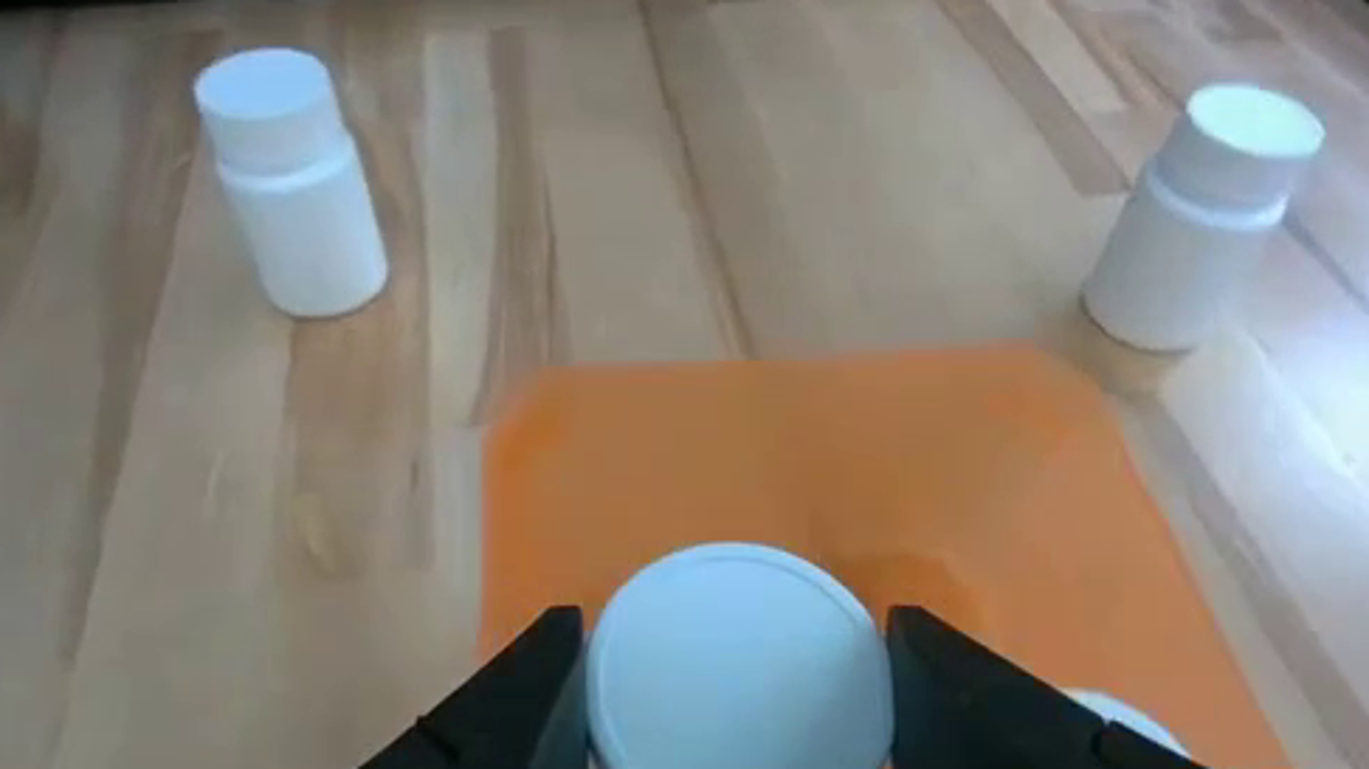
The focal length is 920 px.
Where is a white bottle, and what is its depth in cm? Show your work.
Pixel: (288, 156)
Edges: (233, 205), (359, 156)
Apparent size = √((359 - 233)² + (205 - 156)²) = 135 px
Physical size ≈ 3.8 cm
Distance from the camera = focal length · physical size / apparent size = 920 · 3.8 / 135 = 25.9 cm
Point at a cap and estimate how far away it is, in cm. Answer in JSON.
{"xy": [739, 691], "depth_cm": 9.9}
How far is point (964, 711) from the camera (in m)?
0.08
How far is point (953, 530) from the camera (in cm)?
24.7
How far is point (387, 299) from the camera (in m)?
0.30
